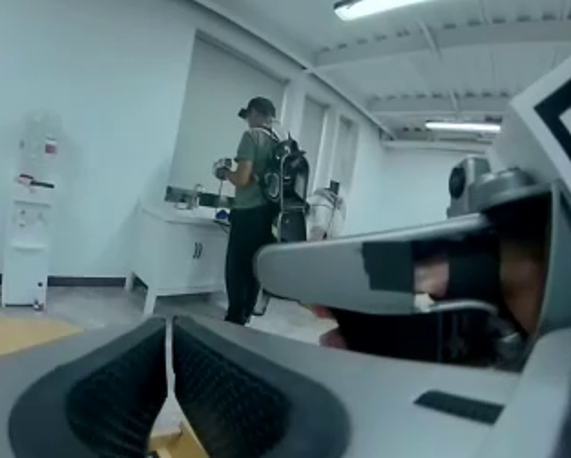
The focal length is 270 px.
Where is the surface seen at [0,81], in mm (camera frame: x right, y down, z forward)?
(-1738, -951, 943)

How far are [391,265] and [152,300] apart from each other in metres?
2.080

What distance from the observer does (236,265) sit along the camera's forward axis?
1902mm

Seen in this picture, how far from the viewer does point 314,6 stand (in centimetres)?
224.3

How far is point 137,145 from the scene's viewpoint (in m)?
1.877

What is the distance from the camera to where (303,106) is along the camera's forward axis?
3748 millimetres

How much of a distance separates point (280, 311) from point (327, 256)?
2.724 m

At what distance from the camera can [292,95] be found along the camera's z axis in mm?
3389

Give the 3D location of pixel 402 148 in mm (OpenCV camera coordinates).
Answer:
(2315, -1456, 5460)

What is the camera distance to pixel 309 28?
2.650 m

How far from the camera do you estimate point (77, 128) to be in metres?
1.461

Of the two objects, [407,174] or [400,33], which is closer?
[400,33]

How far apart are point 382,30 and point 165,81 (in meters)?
2.298

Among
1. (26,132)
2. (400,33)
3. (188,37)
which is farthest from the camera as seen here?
(400,33)

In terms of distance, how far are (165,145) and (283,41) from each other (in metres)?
1.846

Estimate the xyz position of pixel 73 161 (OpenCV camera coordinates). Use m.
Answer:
(-1.466, -0.465, 1.503)

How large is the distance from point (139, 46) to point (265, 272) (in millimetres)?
2378

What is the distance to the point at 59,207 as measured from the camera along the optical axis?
149.7 cm

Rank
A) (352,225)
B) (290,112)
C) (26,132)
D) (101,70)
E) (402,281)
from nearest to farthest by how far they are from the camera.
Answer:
(402,281) < (26,132) < (101,70) < (290,112) < (352,225)

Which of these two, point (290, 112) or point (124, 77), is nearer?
point (124, 77)

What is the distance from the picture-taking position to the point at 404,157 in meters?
5.451

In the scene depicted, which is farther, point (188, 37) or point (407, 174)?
point (407, 174)

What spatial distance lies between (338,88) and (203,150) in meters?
2.378
